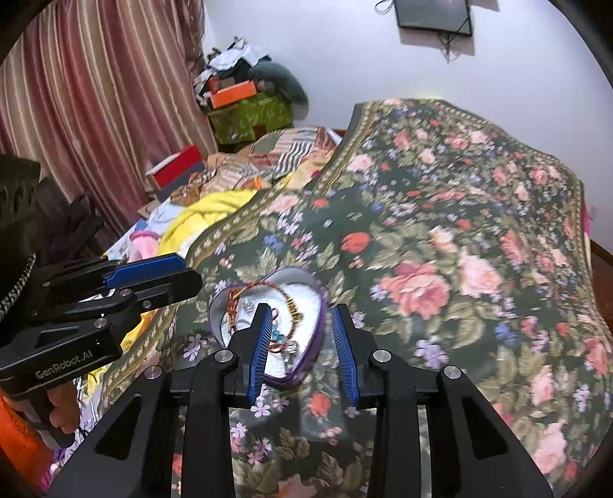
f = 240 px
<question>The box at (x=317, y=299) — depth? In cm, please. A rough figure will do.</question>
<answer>approx. 19 cm</answer>
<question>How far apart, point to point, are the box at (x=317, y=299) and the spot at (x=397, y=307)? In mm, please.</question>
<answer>approx. 66 mm</answer>
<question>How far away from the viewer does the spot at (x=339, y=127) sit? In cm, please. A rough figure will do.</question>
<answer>approx. 144 cm</answer>
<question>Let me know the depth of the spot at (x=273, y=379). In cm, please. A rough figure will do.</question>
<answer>approx. 15 cm</answer>
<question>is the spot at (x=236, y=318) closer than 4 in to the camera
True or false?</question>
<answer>false</answer>
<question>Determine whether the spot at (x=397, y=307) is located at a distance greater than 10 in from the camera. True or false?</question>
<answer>false</answer>
